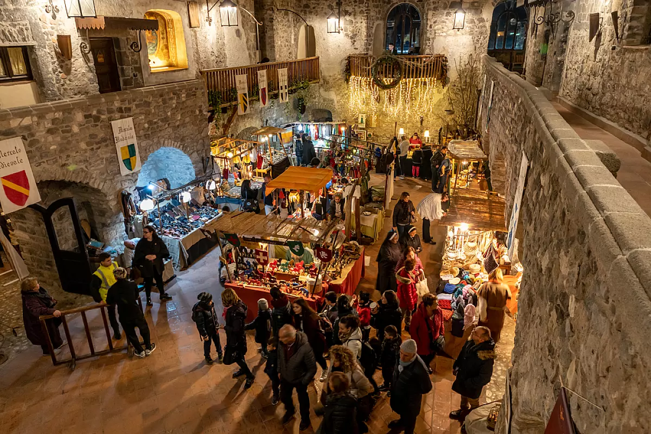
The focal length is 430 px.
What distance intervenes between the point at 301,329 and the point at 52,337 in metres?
3.93

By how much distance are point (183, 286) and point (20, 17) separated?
5.81 meters

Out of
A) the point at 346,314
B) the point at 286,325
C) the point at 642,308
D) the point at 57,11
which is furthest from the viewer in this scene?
the point at 57,11

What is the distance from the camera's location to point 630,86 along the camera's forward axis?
19.3ft

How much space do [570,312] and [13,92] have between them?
983 centimetres

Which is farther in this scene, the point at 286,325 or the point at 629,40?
the point at 629,40

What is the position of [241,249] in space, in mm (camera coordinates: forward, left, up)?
(7773, 1516, -590)

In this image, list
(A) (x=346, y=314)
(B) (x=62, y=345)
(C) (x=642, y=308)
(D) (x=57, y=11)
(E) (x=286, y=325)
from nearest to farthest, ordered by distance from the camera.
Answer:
(C) (x=642, y=308), (E) (x=286, y=325), (A) (x=346, y=314), (B) (x=62, y=345), (D) (x=57, y=11)

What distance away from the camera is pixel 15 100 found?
8289 mm

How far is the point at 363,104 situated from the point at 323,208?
32.1 ft

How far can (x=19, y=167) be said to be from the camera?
7.25m

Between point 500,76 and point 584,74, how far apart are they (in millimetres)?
1456

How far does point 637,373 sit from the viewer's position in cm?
138

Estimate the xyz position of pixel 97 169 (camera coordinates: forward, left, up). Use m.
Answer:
(8.84, 4.65, 0.97)

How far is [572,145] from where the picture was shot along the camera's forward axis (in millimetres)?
2967

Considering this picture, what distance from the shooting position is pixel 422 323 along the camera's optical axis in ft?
18.4

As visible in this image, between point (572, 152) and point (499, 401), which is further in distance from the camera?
point (499, 401)

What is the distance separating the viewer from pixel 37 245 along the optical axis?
9.02m

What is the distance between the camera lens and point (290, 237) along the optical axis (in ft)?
23.1

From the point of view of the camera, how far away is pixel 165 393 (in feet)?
19.4

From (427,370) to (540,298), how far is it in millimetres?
1789

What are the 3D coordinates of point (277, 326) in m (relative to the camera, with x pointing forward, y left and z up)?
(5.73, 0.64, -1.46)

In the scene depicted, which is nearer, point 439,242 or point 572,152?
point 572,152
